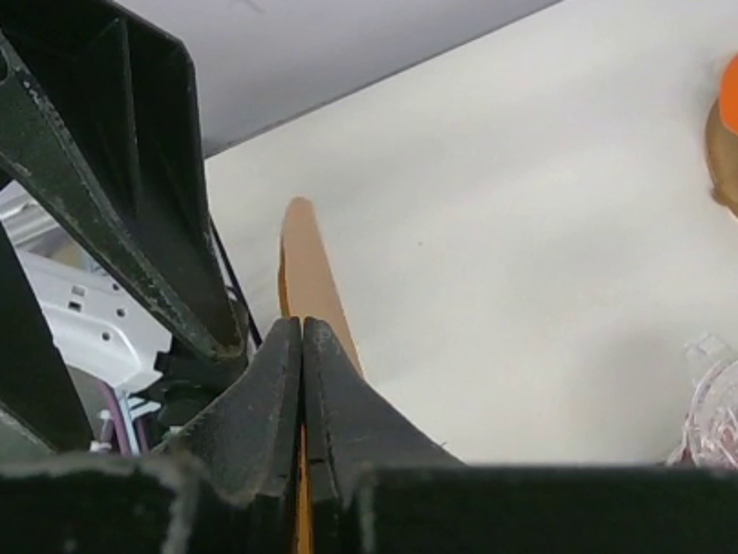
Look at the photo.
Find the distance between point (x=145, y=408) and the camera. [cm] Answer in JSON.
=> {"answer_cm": 59.6}
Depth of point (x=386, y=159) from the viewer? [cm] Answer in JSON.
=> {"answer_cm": 69.9}
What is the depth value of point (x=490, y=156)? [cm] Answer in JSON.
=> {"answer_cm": 68.7}
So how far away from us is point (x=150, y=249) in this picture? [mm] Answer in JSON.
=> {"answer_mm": 147}
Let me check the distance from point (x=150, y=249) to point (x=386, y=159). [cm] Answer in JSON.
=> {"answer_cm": 56.6}
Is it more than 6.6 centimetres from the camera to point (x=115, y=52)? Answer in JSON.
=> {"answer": true}
